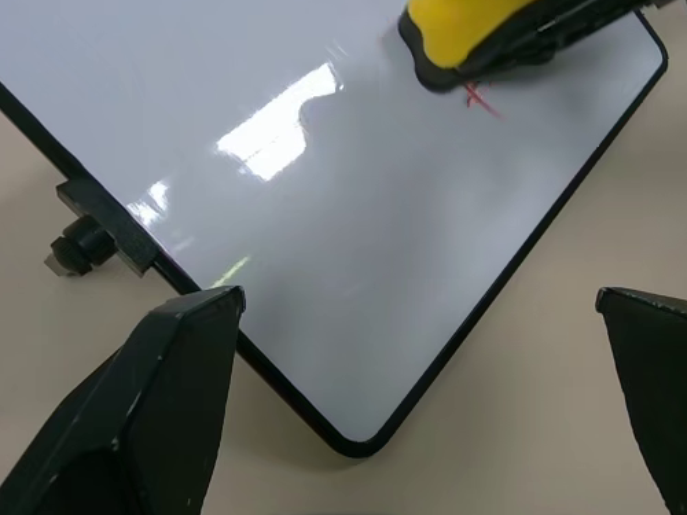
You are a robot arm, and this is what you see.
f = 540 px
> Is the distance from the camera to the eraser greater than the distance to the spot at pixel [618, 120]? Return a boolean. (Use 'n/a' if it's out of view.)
false
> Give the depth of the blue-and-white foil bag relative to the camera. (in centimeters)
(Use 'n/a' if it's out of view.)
n/a
